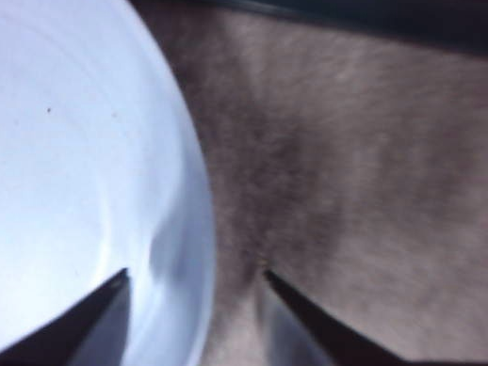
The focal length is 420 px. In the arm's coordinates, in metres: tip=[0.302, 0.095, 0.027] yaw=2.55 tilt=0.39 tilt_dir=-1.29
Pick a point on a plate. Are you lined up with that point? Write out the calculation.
Plate: pixel (47, 170)
Spot straight below the gripper: (198, 297)
Gap right in the picture: about -0.061 m
Gap up in the picture: about 0.035 m
Picture right, in the arm's axes = (cos(yaw), sin(yaw)) = (cos(2.55), sin(2.55)) = (-0.830, 0.558)
Picture up, in the arm's axes = (-sin(yaw), cos(yaw)) = (-0.558, -0.830)
Move = gap right * picture right + gap up * picture up = -0.061 * (-0.830, 0.558) + 0.035 * (-0.558, -0.830) = (0.031, -0.063) m
Target = tip + move = (0.302, 0.095) + (0.031, -0.063) = (0.333, 0.032) m
Distance to move = sqrt(0.031^2 + (-0.063)^2) = 0.070 m
Lined up (within 0.02 m)? 0.070 >= 0.02, so no
